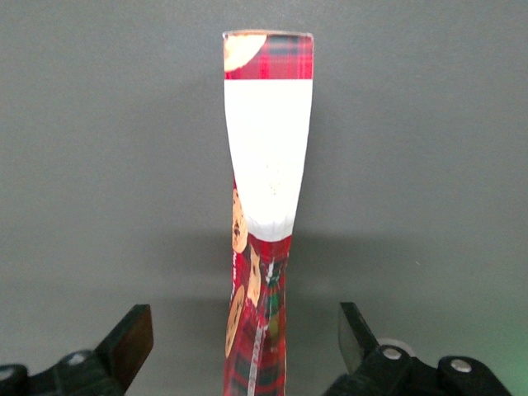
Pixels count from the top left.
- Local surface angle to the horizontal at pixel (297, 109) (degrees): 38
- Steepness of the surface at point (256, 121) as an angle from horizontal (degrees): 17
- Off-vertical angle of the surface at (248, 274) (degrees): 31
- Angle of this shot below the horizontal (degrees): 76
